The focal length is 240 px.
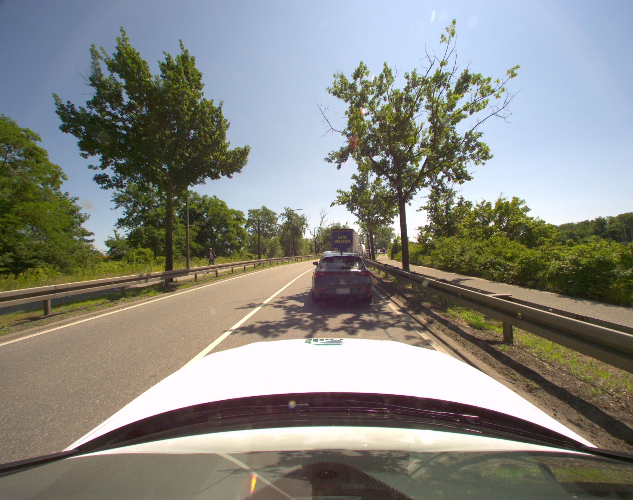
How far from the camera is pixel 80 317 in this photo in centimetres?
541

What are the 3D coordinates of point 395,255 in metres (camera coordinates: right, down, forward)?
(8.89, 0.83, 28.41)

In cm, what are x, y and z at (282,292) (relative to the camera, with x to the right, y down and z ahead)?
(-139, 156, 858)

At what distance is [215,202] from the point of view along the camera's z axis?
38706mm

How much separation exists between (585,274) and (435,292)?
4.17m

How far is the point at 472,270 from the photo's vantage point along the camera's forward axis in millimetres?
10512

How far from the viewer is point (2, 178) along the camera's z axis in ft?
48.0

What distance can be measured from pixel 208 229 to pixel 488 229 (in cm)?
3655

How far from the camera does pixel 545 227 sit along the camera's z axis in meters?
12.3

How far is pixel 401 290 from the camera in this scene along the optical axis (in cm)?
761

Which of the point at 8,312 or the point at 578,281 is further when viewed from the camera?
the point at 8,312

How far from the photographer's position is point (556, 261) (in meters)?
6.46

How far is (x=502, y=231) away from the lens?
12.7 metres

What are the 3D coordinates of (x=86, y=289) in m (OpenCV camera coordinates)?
(-6.07, 1.05, 6.12)

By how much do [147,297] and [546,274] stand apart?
12278 millimetres

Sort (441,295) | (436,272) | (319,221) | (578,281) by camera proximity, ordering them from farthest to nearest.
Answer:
(319,221) > (436,272) > (578,281) > (441,295)

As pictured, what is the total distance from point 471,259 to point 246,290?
396 inches

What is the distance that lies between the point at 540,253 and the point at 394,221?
14441 millimetres

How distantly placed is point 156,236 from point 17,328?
905 inches

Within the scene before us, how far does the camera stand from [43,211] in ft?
52.5

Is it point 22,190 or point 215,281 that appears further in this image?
point 22,190

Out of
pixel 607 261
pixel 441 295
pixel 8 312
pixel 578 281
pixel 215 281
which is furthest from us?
pixel 215 281

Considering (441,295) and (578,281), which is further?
(578,281)
